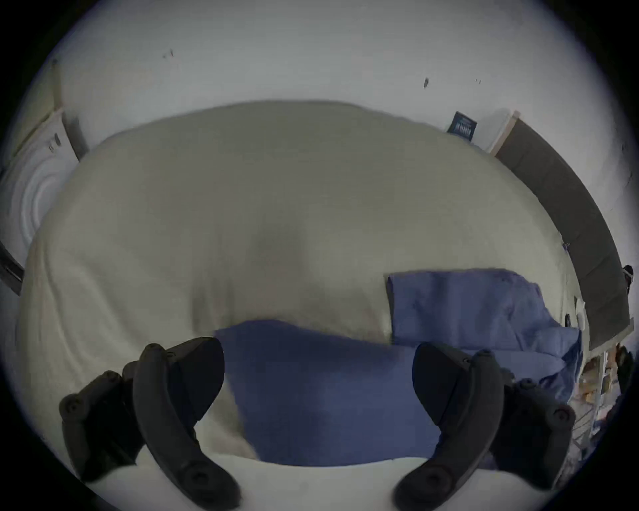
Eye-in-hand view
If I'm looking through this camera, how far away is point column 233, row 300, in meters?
0.14 m
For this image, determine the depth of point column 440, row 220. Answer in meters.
0.24 m
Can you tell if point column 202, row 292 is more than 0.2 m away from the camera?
No
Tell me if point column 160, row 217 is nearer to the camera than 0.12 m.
No
